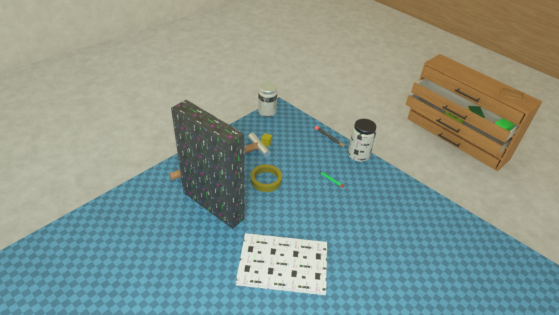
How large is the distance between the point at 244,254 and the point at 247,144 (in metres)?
0.468

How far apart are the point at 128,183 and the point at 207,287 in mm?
457

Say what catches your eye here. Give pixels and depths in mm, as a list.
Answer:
- marker (329,136): 1560 mm
- jar (267,99): 1587 mm
- box (211,162): 1131 mm

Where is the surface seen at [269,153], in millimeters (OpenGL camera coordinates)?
(-35, 14, -1475)

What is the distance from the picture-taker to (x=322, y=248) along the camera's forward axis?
1.199 metres

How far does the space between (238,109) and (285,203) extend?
169.1 cm

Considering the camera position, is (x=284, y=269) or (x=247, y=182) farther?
(x=247, y=182)

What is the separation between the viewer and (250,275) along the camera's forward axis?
1.126 m

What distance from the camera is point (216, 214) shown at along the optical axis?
1265mm

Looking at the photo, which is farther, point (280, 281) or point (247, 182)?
point (247, 182)

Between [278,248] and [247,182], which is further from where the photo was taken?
[247,182]

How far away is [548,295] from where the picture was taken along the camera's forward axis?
1140mm

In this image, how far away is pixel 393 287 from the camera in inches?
44.64

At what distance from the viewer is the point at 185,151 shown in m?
1.194

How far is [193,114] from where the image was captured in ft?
3.635

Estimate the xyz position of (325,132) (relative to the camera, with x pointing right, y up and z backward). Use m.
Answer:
(0.166, 0.091, -1.575)

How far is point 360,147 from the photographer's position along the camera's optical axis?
4.721 ft

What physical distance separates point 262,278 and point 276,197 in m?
0.297
